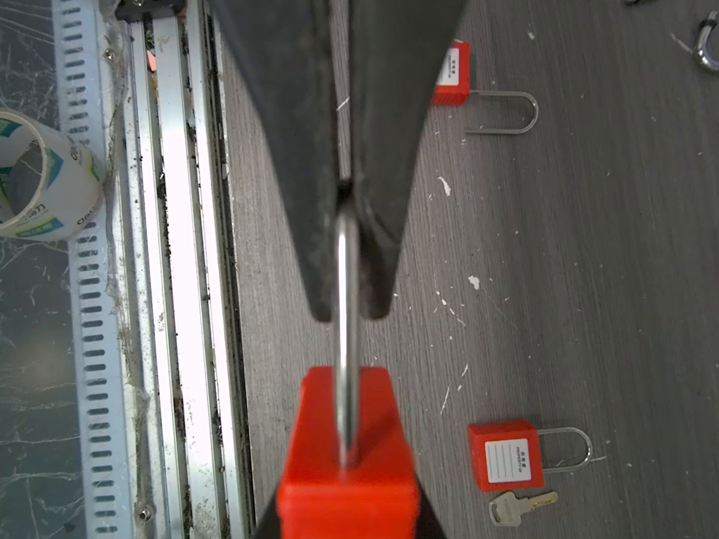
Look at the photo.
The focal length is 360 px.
Suppose a toss meant for the loose key near 521,507 hit the steel shackle near 347,344 instead. Did it go wide to the left or right of the target, as seen by the camera?
=> left
If a cord tied at the lens exactly reached the steel shackle near 347,344, would it be too short for the loose key near 521,507?
=> yes
Which way should the wrist shift in the image, right or left, to go from hovering above the loose key near 521,507 to hovering above the steel shackle near 347,344?
=> left
Would the lens need a shorter focus distance for the steel shackle near 347,344 than for the loose key near 521,507?
=> yes
